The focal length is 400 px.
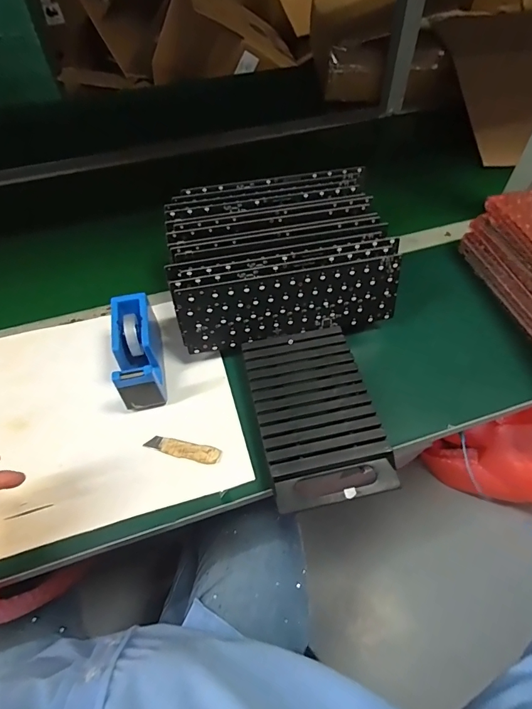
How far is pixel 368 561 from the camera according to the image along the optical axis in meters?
1.055

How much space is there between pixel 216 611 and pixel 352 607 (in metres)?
0.609

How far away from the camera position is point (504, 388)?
21.05 inches

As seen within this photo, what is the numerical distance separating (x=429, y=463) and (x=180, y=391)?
2.876 feet

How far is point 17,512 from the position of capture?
0.433 m

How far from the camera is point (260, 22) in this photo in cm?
162.0

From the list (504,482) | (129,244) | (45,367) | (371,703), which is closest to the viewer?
(371,703)

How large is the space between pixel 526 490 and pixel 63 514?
44.61 inches

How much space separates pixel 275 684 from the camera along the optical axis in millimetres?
254

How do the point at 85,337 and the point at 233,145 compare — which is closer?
the point at 85,337

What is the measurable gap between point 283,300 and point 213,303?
0.285 feet

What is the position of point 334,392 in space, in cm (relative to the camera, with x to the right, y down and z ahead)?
(8.2, 4.6, 48.3)

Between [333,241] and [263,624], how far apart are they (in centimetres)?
51.7

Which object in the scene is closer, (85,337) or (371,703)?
(371,703)

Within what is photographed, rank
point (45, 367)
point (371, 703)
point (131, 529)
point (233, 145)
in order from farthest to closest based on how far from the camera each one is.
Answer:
point (233, 145) > point (45, 367) > point (131, 529) > point (371, 703)

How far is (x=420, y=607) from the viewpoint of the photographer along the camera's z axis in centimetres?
103.3

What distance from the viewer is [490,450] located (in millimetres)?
1104

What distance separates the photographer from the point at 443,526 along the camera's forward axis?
109.8 centimetres

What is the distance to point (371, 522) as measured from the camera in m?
1.079

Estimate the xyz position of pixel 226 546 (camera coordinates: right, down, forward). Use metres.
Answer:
(-0.059, 0.290, 0.608)

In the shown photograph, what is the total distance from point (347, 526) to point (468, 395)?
0.647m

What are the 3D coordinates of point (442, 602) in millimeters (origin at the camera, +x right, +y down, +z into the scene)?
(454, 637, 1032)

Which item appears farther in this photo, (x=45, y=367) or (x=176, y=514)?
(x=45, y=367)
